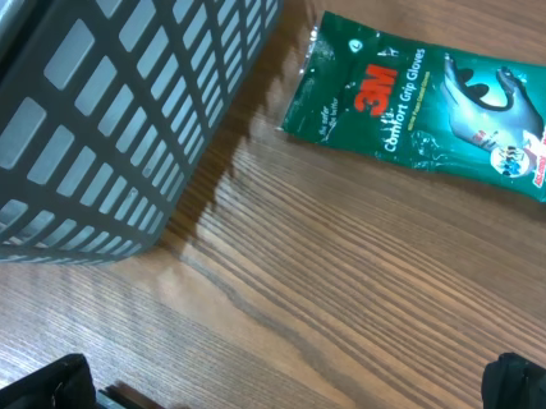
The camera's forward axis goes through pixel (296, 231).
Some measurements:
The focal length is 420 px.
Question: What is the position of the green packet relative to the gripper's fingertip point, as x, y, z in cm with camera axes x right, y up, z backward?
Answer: [19.8, 12.7, -27.1]

